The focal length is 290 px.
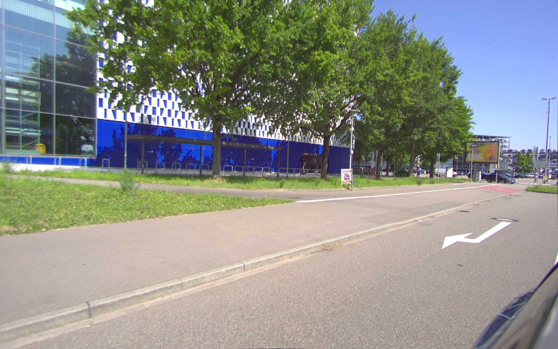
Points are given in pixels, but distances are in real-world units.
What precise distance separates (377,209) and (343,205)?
1.15 meters

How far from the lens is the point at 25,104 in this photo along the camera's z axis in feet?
64.4

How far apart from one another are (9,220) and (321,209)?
741cm

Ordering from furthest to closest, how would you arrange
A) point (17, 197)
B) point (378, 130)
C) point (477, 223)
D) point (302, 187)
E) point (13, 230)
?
point (378, 130) > point (302, 187) > point (477, 223) > point (17, 197) > point (13, 230)

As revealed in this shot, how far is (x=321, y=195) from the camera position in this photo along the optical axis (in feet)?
43.7

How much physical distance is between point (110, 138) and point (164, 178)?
34.9 ft

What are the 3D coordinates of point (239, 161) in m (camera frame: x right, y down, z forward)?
(-4.12, -1.04, 33.56)

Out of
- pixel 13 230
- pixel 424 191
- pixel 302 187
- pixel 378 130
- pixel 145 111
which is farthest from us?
pixel 378 130

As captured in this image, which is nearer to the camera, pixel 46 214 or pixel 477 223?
pixel 46 214

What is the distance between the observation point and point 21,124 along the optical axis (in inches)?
769

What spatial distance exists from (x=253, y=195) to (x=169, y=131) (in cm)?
1961

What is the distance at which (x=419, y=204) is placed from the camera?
11863 mm

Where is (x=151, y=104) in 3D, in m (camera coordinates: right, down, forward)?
(-11.03, -5.68, 25.75)

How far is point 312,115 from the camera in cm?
2129

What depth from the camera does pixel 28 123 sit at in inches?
777

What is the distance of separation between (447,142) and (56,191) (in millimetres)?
44471

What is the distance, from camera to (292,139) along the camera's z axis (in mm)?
40467

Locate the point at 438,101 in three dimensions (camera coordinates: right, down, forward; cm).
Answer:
(1734, -706, 3061)

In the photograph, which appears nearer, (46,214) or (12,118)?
(46,214)

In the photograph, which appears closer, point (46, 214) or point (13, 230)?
point (13, 230)

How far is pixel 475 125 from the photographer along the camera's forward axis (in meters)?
41.1

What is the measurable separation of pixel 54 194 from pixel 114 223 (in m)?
3.43

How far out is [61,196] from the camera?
7908mm
